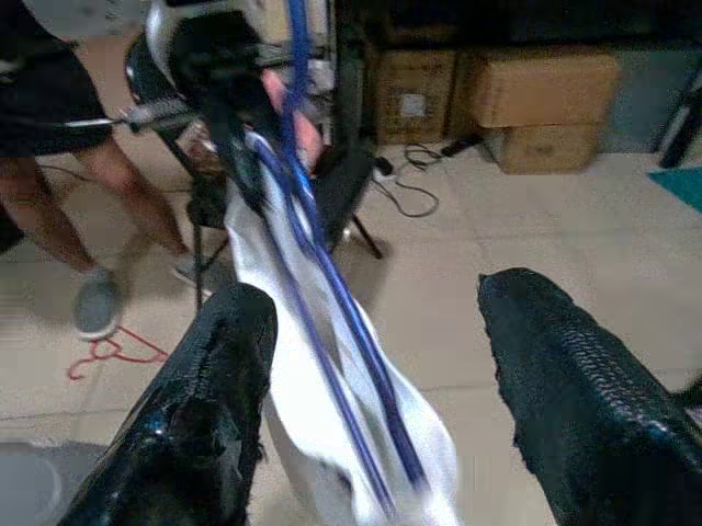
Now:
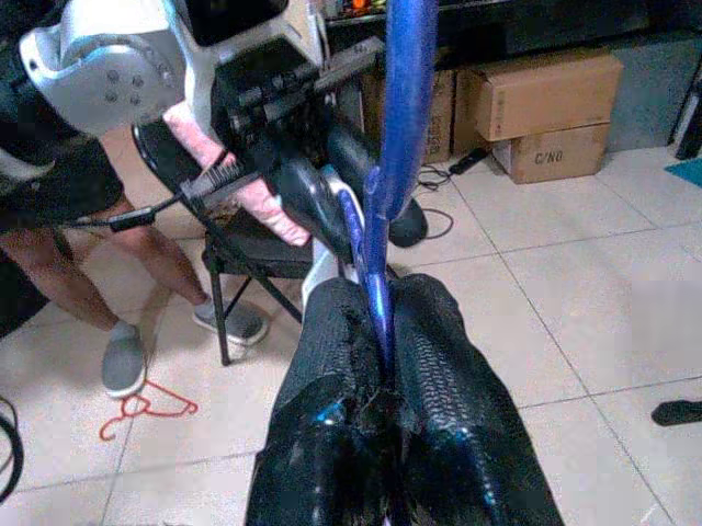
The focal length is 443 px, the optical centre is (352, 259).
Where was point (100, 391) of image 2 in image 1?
[71, 332]
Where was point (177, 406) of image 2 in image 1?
[147, 353]
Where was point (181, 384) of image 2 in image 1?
[153, 332]
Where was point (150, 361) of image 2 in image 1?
[124, 307]
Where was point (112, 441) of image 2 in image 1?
[80, 381]
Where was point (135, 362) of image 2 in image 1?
[109, 306]
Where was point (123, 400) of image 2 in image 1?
[94, 342]
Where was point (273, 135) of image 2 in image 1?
moved
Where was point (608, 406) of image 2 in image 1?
hidden
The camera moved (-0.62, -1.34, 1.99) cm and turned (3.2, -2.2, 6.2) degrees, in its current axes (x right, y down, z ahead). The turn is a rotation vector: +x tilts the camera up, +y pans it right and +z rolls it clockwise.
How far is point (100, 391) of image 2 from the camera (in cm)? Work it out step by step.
Match in image 1: (71, 332)
Lens distortion: small
Without the rotation = (71, 332) rotated by (-3.2, 2.2, -6.2) degrees = (102, 385)
Parallax in y = 385 - 391 = -6 px, too small to triangulate
Depth by eye ~ 116.1 cm
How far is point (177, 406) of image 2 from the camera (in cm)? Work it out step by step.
Match in image 1: (147, 353)
Lens distortion: small
Without the rotation = (147, 353) rotated by (-3.2, 2.2, -6.2) degrees = (177, 398)
Parallax in y = 398 - 406 = -8 px, too small to triangulate
Depth by eye ~ 110.1 cm
